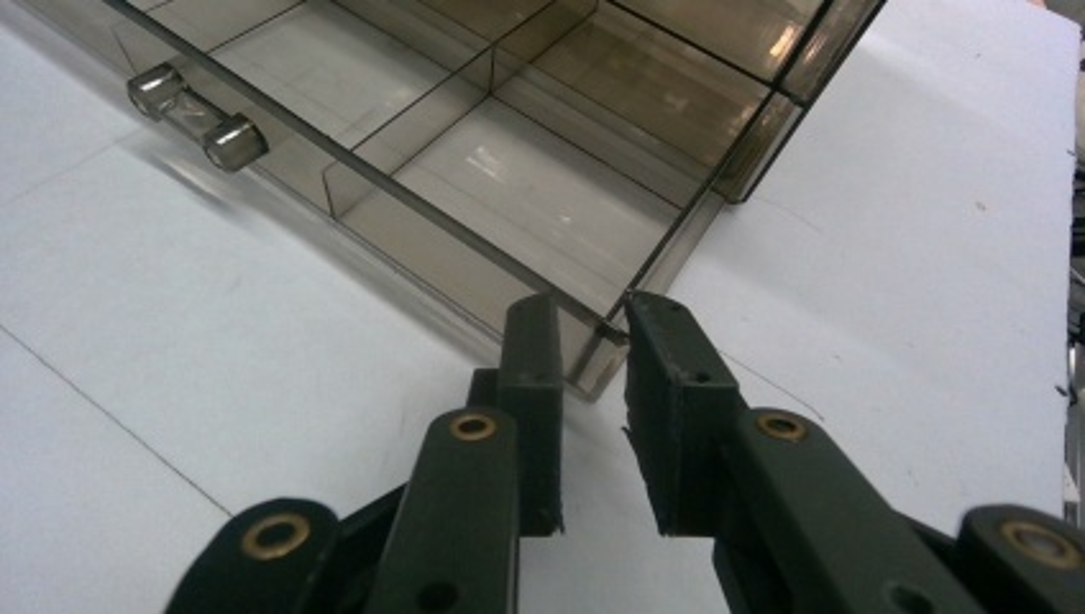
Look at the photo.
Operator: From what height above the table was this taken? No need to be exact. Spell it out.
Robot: one hundred seventeen millimetres
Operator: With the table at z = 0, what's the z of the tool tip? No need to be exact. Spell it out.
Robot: twenty-two millimetres
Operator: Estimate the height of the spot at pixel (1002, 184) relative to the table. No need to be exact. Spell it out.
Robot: zero millimetres
